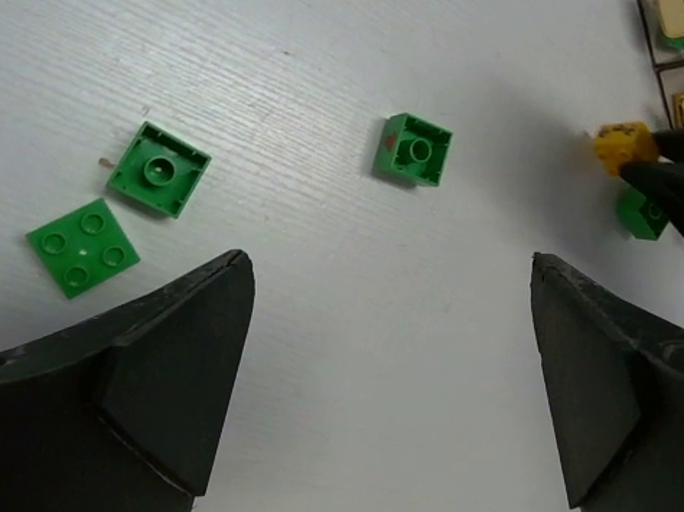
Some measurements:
[request] Which is nearer to bumping into the bottom border of the picture: the small green brick at (413, 149) or the green lego at (82, 247)?
[reply] the green lego
[request] Viewed upside down, would the green lego at (82, 247) look lower in the photo than the yellow brick at (621, 144)?
[reply] no
[request] To centre the yellow brick at (621, 144) by extending the frame, which side should I extend, left or right?
[reply] right
[request] If a sonar at the camera pinged, whose echo would come back first, the yellow brick at (621, 144) or the green lego at (82, 247)?
[reply] the green lego
[request] Switching this landscape shot to portrait by rotating it 90 degrees to the right, is the small green brick at (413, 149) below or above the green lego at (82, 247)?
[reply] below
[request] Where should a highlight box go to cover the green lego at (82, 247), left or right?
[reply] left
